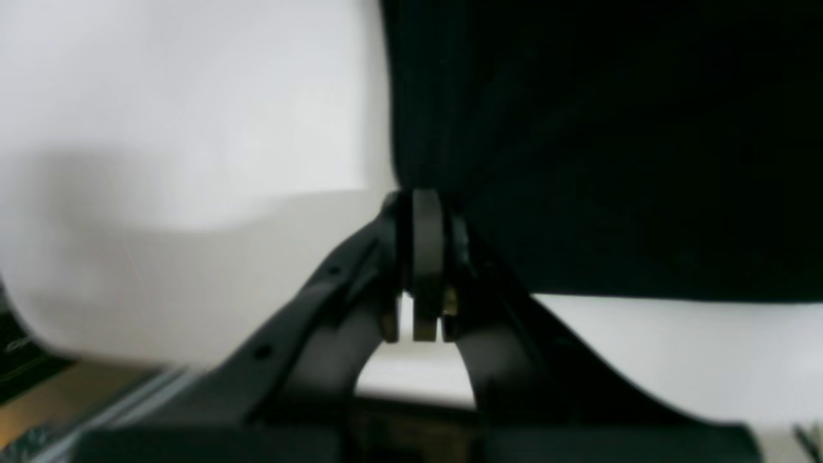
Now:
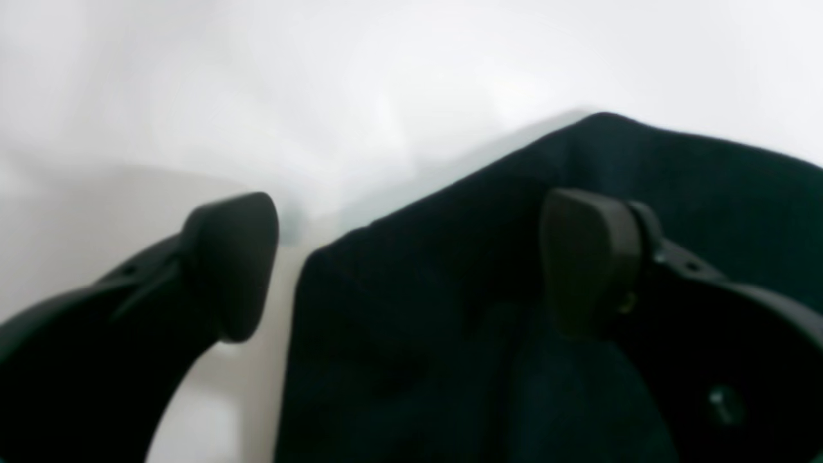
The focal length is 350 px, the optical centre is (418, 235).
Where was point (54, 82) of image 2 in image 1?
out of view
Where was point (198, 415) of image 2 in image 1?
out of view
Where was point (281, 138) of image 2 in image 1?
out of view
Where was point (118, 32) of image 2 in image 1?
out of view
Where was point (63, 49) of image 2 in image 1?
out of view
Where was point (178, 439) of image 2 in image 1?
out of view
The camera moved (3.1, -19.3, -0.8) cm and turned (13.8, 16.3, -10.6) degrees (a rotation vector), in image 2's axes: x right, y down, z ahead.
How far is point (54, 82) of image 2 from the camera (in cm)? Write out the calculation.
Match in image 1: out of view, so can't triangulate
Estimated depth ≈ 13.7 cm
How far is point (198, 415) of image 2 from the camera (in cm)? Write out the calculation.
Match in image 1: out of view, so can't triangulate
Estimated depth ≈ 13.4 cm
